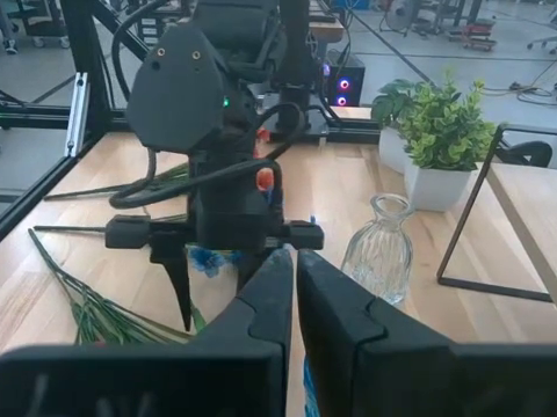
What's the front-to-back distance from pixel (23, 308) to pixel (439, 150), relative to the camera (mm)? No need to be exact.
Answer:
113 millimetres.
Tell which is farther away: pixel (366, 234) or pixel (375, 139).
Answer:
Pixel (375, 139).
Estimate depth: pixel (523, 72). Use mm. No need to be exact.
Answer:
3850 millimetres.
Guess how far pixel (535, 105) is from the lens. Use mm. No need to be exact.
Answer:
3452 millimetres.
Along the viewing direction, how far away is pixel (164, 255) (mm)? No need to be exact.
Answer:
291 millimetres.
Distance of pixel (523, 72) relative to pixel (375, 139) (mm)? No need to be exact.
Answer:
4097 millimetres.
